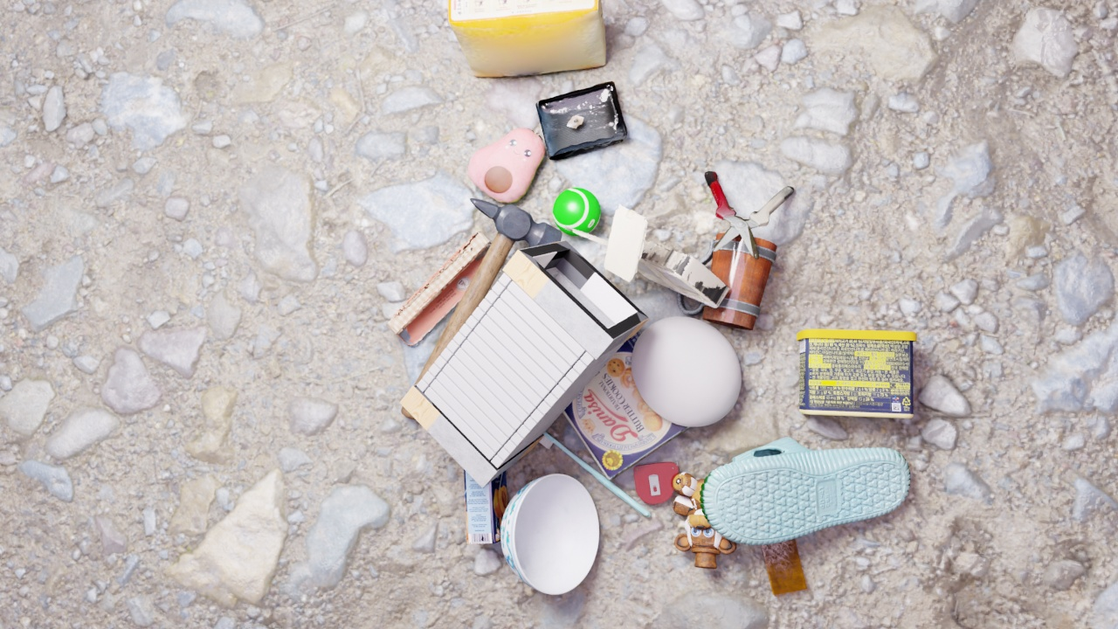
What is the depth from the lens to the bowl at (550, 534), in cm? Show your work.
Opposite edges: (551, 474), (551, 595)
Actual size across the line of sight ~ 15.3 cm
Apparent size = 595 - 474 = 121 px
Focal length ~ 800 px
Depth = focal length * actual size / apparent size = 800 * 15.3 / 121 = 101.2 cm
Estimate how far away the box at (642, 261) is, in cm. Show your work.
Opposite edges: (575, 230), (727, 293)
Actual size across the line of sight ~ 20.2 cm
Apparent size = sqrt((727 - 575)**2 + (293 - 230)**2) = 165 px
Depth = focal length * actual size / apparent size = 800 * 20.2 / 165 = 97.9 cm
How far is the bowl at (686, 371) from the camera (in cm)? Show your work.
Opposite edges: (687, 316), (687, 427)
Actual size across the line of sight ~ 14.0 cm
Apparent size = 427 - 316 = 111 px
Depth = focal length * actual size / apparent size = 800 * 14.0 / 111 = 100.9 cm
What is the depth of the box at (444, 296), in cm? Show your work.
Opposite edges: (395, 334), (489, 241)
Actual size across the line of sight ~ 18.1 cm
Apparent size = sqrt((489 - 395)**2 + (334 - 241)**2) = 132 px
Depth = focal length * actual size / apparent size = 800 * 18.1 / 132 = 109.7 cm
